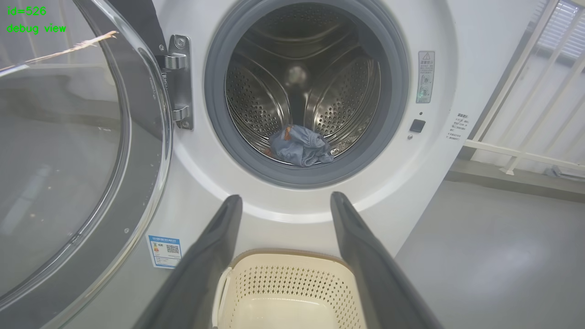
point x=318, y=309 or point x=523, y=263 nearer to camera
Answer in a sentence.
Point x=318, y=309 is the nearer one.
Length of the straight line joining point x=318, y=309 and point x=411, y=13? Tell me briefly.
Around 60.3 centimetres.
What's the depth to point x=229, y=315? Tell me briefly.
Close to 41.2 centimetres.
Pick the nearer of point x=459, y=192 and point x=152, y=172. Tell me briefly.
Point x=152, y=172, it seems.
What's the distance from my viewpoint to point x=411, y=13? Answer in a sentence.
Point x=411, y=13 sits about 29.2 centimetres away.
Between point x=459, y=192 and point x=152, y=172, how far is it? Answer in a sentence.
My estimate is 138.7 centimetres.
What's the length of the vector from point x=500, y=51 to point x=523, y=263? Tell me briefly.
86.2 centimetres
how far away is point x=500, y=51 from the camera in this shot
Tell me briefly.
Maybe 30.9 centimetres.
